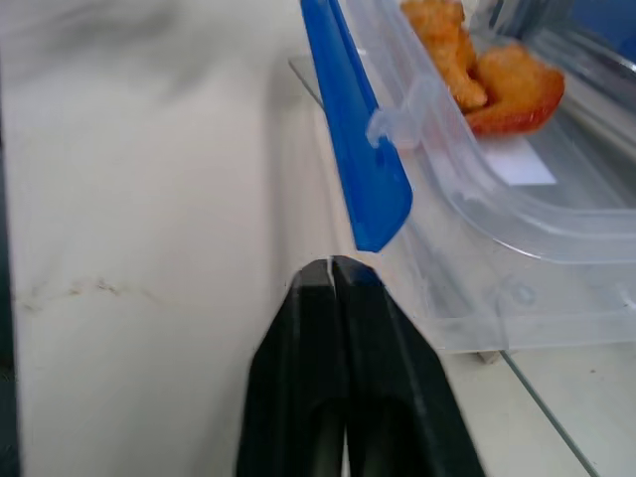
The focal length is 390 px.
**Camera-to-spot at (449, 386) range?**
roughly 6.2cm

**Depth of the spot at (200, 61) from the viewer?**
roughly 28.3cm

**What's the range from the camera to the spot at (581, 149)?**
roughly 22.6cm

